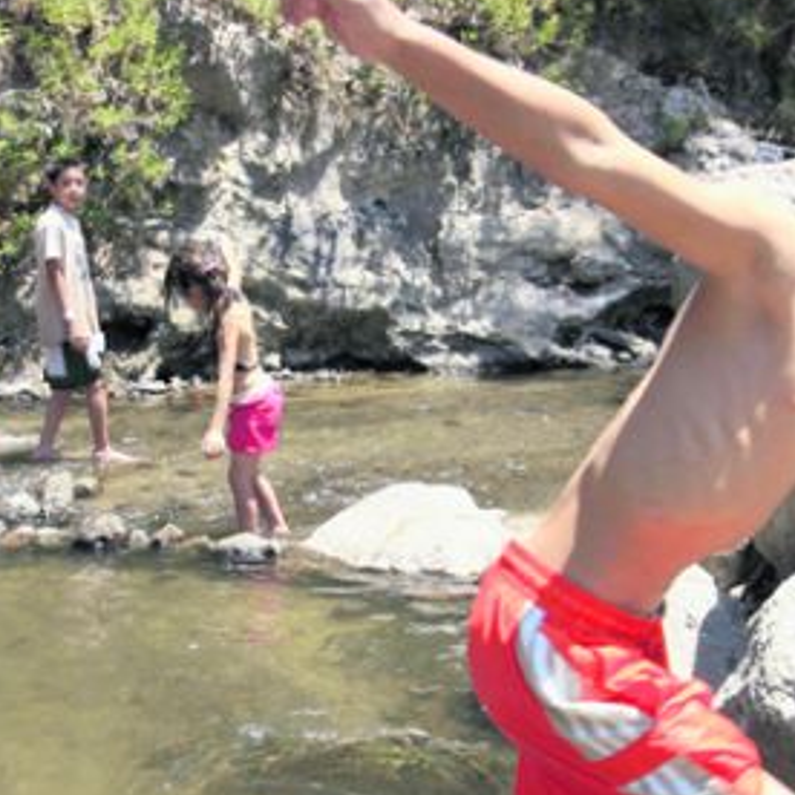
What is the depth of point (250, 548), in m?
7.10
